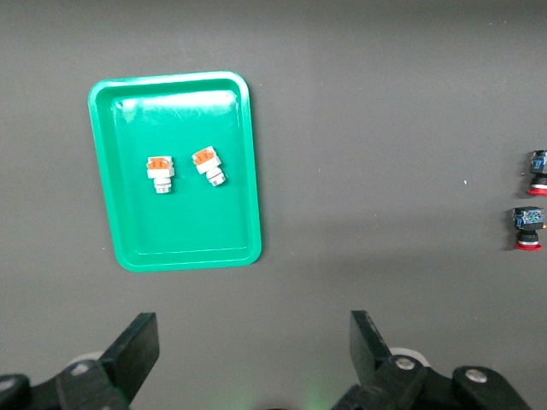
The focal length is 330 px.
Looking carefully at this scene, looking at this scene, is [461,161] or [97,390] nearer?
[97,390]

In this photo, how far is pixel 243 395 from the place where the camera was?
691 mm

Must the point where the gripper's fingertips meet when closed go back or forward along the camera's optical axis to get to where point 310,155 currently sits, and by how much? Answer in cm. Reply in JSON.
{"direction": "forward", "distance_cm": 41.7}

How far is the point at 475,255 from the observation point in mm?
620

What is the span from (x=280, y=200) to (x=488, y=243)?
1.303 ft

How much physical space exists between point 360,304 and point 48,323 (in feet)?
2.033

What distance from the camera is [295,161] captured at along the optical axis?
1.914ft

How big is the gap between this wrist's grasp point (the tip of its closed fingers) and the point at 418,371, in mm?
84

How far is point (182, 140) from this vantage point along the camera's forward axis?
1.890ft

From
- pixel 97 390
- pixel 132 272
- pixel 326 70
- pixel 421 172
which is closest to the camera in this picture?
pixel 97 390

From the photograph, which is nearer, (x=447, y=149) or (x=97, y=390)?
(x=97, y=390)

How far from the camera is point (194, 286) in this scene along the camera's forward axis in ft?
2.085

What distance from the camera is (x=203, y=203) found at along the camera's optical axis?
0.600 metres

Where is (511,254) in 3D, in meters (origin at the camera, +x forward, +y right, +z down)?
(0.620, 0.445, 0.088)

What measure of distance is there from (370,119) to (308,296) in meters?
0.346

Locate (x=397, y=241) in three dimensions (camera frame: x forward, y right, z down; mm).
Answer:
(614, 226, 61)

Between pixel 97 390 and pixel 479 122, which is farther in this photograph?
pixel 479 122

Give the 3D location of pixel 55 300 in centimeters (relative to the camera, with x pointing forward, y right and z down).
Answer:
(64.4, -43.3, 18.0)

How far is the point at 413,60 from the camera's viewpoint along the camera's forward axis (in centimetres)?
54.7

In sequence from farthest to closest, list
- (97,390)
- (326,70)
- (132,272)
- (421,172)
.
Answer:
(132,272) → (421,172) → (326,70) → (97,390)

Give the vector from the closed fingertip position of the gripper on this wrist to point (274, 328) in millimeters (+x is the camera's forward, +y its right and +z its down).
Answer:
(490, 8, 175)

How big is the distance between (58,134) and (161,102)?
193 mm

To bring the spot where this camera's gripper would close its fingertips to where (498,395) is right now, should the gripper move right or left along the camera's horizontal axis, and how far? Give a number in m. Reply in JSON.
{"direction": "right", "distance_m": 0.071}

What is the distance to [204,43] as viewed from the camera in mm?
543

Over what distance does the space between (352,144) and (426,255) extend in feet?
0.831

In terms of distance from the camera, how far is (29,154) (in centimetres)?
58.2

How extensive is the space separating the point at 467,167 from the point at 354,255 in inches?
10.00
